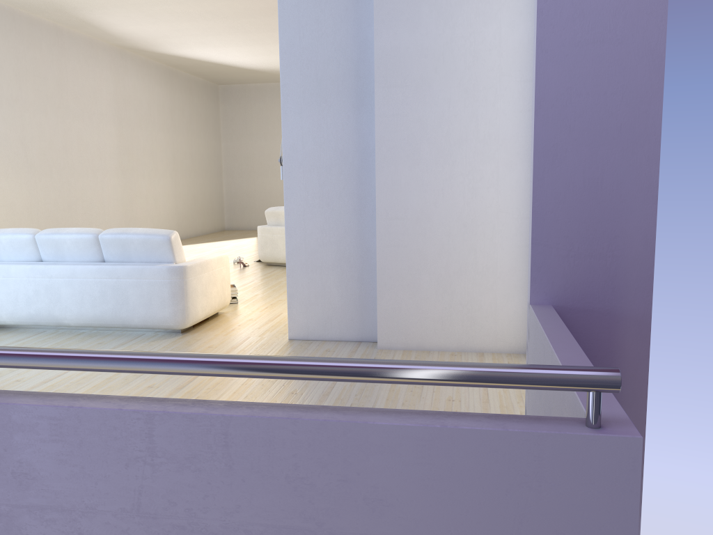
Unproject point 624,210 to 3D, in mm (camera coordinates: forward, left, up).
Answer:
(2082, -905, 194)

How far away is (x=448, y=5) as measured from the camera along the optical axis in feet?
13.3

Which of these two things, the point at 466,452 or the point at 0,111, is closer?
the point at 466,452

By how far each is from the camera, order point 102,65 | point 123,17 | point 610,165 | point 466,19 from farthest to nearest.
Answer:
1. point 102,65
2. point 123,17
3. point 466,19
4. point 610,165

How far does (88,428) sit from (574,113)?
5.68 ft

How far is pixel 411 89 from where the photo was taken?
165 inches

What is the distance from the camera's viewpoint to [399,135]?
4.24 metres

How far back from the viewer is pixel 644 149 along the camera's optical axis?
6.71 feet

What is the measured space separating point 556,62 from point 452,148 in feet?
7.03

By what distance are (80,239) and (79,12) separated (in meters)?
5.12

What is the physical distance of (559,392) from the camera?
149 cm

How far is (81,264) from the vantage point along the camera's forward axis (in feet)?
16.5

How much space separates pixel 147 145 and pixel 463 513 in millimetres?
11811

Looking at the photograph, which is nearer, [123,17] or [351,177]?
[351,177]

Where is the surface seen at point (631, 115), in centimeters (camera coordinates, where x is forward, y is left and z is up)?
(204, -91, 50)

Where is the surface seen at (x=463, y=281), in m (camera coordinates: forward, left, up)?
(4.31, -0.75, -0.10)

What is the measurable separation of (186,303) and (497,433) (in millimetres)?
4157

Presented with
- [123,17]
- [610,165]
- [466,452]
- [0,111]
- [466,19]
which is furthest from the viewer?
[123,17]

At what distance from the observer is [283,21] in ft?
14.6

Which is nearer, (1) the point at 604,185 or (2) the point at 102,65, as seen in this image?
(1) the point at 604,185

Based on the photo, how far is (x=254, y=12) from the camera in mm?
8747

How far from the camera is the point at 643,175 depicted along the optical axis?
206 centimetres

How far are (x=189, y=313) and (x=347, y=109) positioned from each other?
2.05 metres
